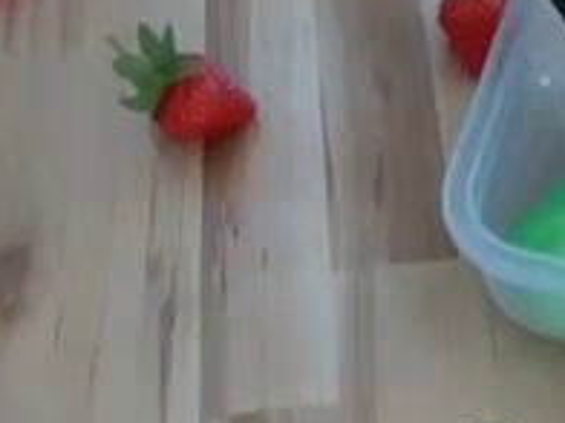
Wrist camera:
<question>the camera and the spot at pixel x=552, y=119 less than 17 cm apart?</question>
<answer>no</answer>
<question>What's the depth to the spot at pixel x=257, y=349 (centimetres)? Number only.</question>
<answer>30.5</answer>
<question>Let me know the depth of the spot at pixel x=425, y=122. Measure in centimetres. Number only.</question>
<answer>34.9</answer>
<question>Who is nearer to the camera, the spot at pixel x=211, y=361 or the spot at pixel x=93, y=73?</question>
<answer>spot at pixel x=211, y=361</answer>
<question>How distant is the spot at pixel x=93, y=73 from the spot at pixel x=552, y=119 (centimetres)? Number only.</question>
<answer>17.1</answer>
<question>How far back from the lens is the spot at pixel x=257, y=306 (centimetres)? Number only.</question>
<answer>31.4</answer>
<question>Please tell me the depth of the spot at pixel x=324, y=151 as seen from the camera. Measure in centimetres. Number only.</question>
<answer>34.6</answer>
